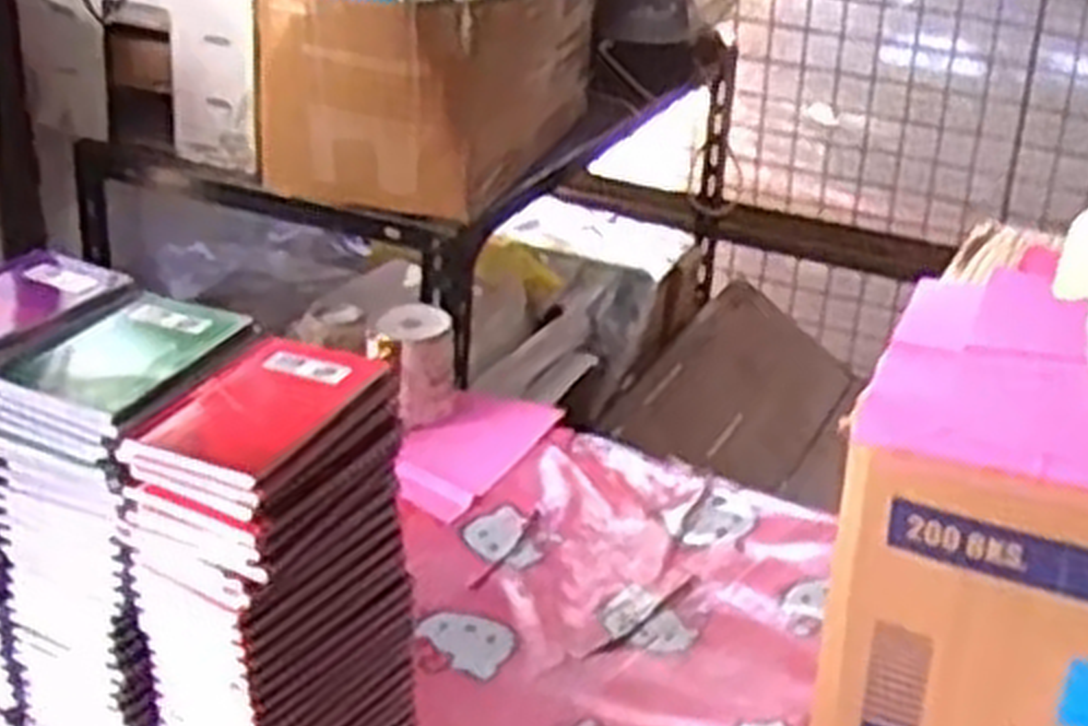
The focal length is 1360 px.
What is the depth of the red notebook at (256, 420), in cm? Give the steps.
Edge pixels: (121, 455), (391, 378)
Actual span ~ 15.7 cm
Apparent span = sqrt((391 - 121)**2 + (455 - 378)**2) = 281 px
Depth = focal length * actual span / apparent span = 1360 * 15.7 / 281 = 76.0 cm
